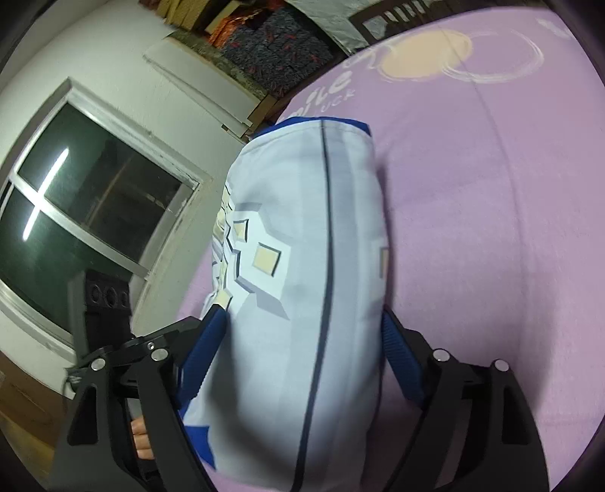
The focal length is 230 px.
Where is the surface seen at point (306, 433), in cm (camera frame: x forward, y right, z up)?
(7.3, 0.3, -7.5)

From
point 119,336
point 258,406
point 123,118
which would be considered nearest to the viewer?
point 258,406

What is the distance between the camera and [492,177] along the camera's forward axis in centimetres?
9.9

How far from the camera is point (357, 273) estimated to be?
0.10 metres

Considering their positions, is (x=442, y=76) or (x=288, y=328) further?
(x=442, y=76)

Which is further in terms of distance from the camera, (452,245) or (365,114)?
(365,114)

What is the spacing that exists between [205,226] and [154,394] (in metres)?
1.14

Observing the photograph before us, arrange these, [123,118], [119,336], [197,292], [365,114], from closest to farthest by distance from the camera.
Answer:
1. [119,336]
2. [365,114]
3. [197,292]
4. [123,118]

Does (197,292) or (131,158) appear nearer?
(197,292)

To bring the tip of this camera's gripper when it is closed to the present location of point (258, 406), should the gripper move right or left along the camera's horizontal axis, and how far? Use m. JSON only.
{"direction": "left", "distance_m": 0.019}

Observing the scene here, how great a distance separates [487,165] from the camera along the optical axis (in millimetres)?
104

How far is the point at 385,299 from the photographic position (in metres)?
0.12

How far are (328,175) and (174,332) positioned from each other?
0.14m

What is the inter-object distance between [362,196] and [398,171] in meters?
0.07

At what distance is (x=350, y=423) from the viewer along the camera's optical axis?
0.257 ft

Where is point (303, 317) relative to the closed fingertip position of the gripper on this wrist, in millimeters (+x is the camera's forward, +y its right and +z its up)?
(-33, 0, 7)

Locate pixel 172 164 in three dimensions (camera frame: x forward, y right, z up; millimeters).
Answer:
(1029, -663, 436)

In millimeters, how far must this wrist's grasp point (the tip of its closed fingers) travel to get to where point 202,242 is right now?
1077

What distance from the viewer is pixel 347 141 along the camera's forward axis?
12.4 cm

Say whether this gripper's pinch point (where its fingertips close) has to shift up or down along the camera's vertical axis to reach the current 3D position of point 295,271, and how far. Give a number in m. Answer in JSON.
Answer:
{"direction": "up", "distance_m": 0.026}

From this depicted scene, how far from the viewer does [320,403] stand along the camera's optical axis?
80mm

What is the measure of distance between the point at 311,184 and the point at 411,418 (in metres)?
0.12

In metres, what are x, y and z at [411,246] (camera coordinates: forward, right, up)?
(0.124, 0.065, 0.001)

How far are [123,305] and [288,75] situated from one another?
1333 millimetres

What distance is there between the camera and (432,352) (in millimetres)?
71

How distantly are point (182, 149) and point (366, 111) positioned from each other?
1.07 metres

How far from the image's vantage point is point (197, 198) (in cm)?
109.1
